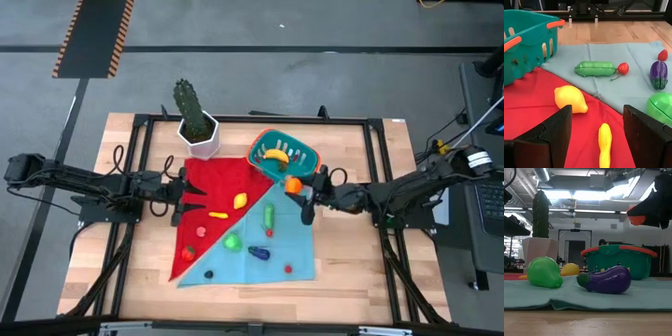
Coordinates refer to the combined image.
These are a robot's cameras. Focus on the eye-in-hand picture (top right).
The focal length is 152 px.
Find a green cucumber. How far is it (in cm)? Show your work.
Position in the image: (595, 68)
Endpoints: (574, 69), (616, 68)
Size in the image = √((616 - 574)² + (69 - 68)²) = 42 px
Actual size ≈ 9.0 cm
Depth = focal length · actual size / size in the image = 152 · 9.0 / 42 = 32.6 cm
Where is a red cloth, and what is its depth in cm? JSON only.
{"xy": [504, 109], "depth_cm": 25.0}
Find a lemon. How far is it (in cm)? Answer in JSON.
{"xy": [569, 99], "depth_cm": 23.1}
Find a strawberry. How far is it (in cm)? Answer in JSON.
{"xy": [662, 55], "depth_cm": 36.9}
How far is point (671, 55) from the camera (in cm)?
40.1
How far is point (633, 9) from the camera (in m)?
0.70
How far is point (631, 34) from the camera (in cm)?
51.7
